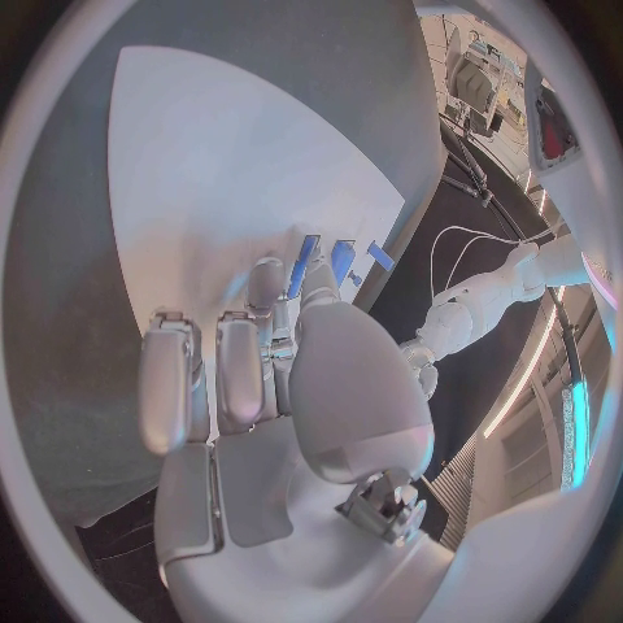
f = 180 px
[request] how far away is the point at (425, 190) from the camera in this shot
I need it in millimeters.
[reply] 367 mm
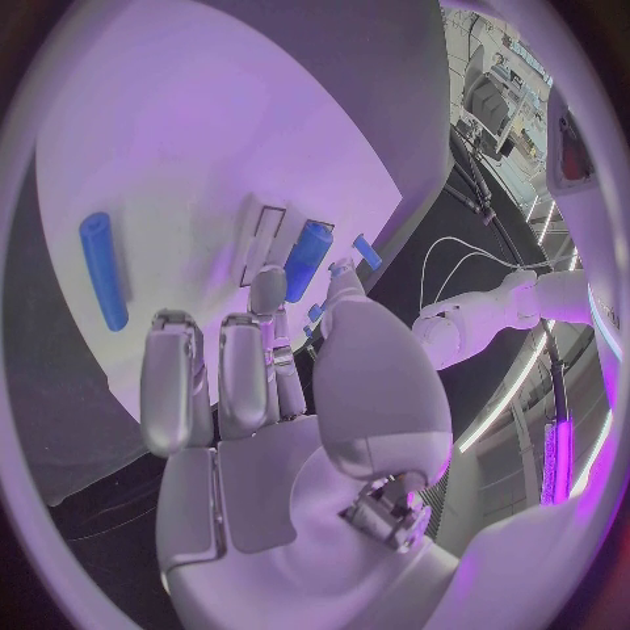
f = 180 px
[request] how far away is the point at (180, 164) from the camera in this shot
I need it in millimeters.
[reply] 55 mm
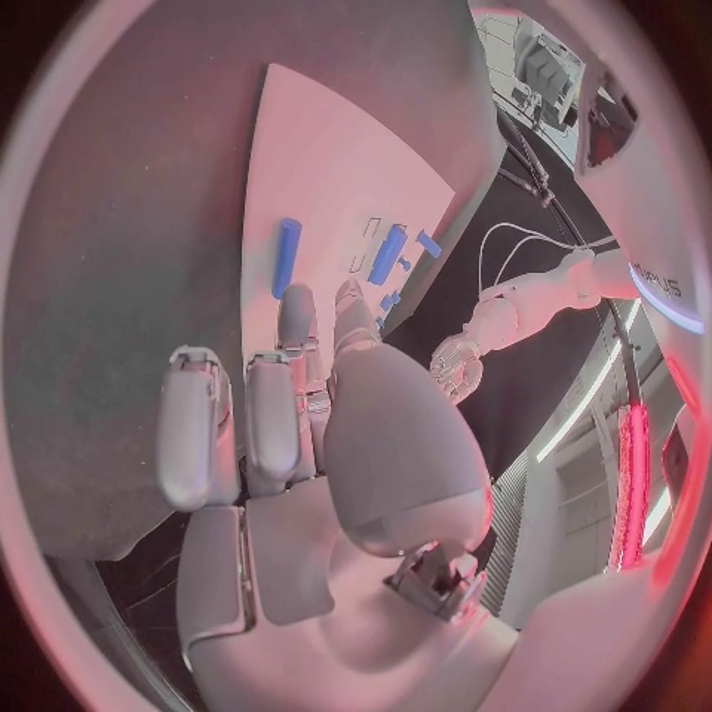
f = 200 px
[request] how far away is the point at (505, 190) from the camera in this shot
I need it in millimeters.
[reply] 497 mm
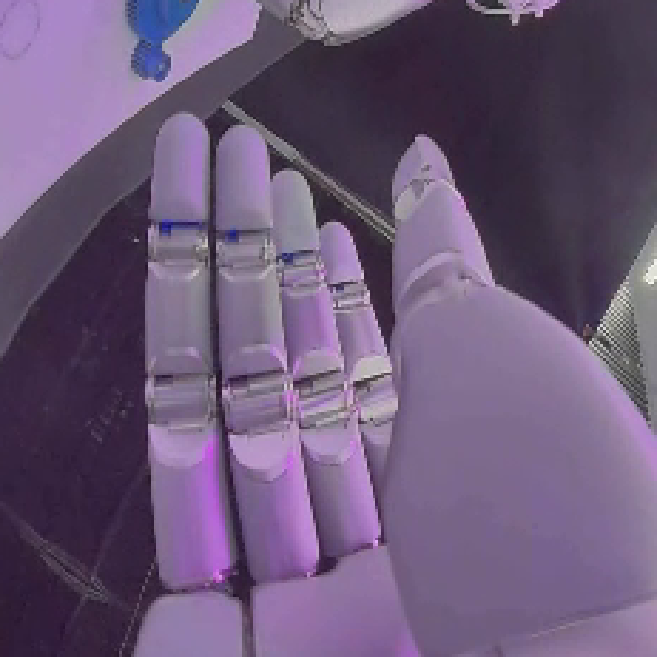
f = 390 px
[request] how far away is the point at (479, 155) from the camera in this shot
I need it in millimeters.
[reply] 857 mm
